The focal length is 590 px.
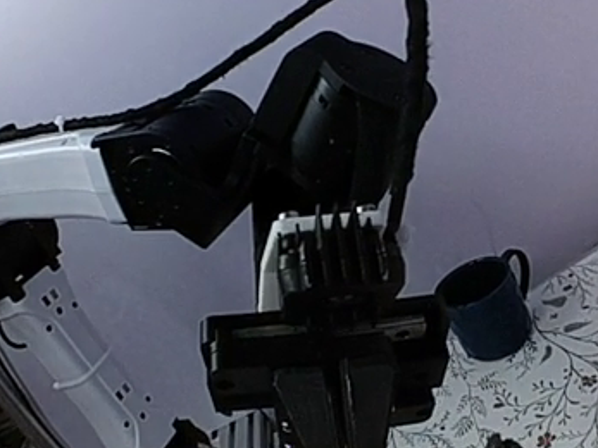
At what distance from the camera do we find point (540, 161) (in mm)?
703

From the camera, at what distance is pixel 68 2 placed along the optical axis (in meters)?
0.62

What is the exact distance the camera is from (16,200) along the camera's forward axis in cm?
37.6

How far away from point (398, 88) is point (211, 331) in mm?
131

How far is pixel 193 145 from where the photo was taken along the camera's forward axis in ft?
0.95

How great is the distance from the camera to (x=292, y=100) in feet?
0.87

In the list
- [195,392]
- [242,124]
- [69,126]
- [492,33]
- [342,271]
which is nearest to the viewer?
[342,271]

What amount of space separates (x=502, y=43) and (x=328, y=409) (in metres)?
0.59

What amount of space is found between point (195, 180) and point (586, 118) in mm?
597

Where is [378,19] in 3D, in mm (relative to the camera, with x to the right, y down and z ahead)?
(90, -234, 643)

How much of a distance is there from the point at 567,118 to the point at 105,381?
61.6 centimetres

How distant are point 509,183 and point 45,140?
55.9cm

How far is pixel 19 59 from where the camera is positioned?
0.63m

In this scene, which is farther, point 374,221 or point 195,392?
point 195,392

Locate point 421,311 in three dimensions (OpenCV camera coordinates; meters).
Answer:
(0.050, 0.036, 0.238)

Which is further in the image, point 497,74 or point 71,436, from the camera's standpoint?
point 71,436

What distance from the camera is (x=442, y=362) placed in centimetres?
24.4

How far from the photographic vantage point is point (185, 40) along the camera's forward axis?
25.15 inches

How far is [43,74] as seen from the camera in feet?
2.09

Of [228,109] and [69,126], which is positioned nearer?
[228,109]

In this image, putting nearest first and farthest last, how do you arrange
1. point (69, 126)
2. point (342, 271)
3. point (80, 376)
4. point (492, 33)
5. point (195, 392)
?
point (342, 271)
point (69, 126)
point (80, 376)
point (492, 33)
point (195, 392)

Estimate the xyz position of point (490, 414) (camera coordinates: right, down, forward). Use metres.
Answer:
(0.184, 0.191, 0.538)
